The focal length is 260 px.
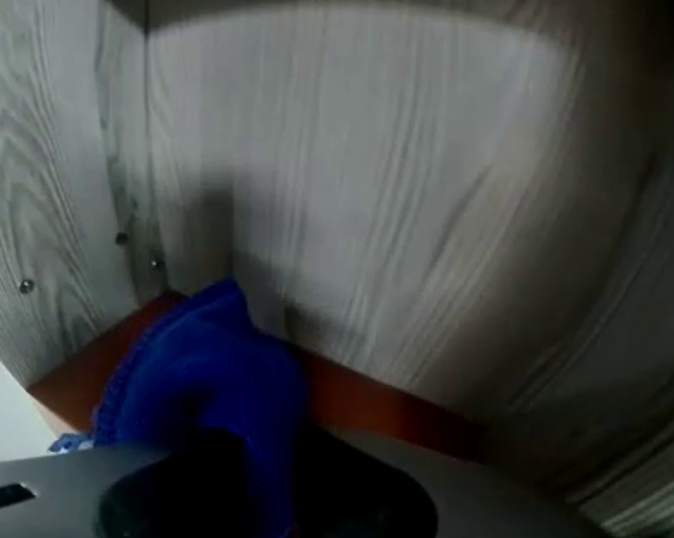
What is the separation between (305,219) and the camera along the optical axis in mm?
123

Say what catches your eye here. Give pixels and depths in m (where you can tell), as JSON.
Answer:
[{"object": "crumpled blue cloth", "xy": [200, 389]}, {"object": "grey wood-grain shelf", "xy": [420, 172], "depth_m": 0.101}]

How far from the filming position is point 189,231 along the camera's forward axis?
146 mm

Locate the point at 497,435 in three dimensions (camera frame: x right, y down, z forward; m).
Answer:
(0.088, 0.083, 0.113)

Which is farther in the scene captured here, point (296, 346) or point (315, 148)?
point (296, 346)

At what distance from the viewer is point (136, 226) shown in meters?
0.136

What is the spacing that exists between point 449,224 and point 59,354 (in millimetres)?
216

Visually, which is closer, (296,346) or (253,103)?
(253,103)

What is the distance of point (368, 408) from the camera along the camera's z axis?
0.432 ft

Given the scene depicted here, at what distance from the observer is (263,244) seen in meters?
0.135

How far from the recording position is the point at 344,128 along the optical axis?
0.331 ft

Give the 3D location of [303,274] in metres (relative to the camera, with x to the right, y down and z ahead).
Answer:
(-0.017, 0.003, 0.135)

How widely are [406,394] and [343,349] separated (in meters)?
0.047

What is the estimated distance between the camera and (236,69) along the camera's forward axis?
9.9 cm

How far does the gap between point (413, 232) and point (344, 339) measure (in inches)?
2.77

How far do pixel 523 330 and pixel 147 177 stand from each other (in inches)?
8.77

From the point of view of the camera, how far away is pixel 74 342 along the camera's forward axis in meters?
0.103

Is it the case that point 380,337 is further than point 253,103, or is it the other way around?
point 380,337
